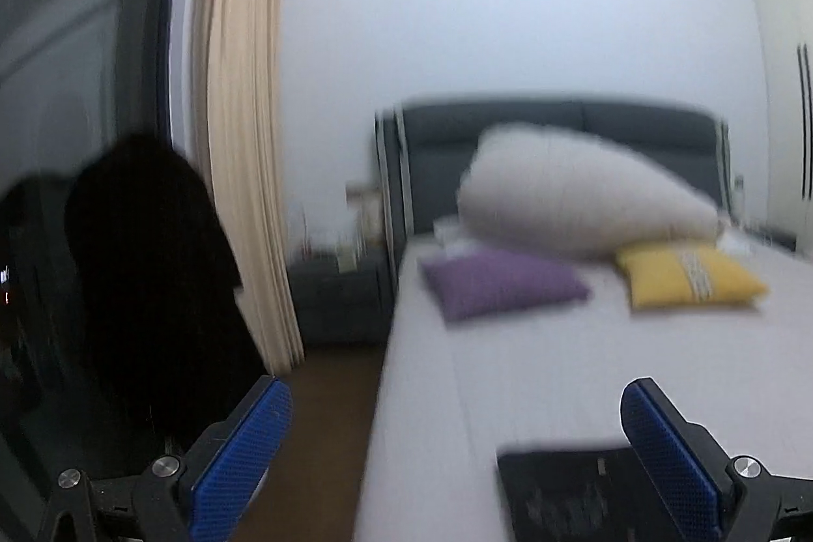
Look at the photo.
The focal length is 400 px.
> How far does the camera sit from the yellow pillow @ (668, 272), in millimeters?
I'd estimate 1085 mm.
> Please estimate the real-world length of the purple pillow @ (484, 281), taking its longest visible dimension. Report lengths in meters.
I'd say 0.440 m.
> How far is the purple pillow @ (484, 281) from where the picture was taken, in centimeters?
113.6 cm from the camera.
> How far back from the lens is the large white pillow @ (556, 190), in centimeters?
I'd say 149.4 cm.
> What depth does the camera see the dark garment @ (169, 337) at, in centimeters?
About 82.3 cm from the camera.
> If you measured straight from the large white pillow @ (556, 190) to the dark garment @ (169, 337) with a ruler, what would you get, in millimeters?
~1386 mm
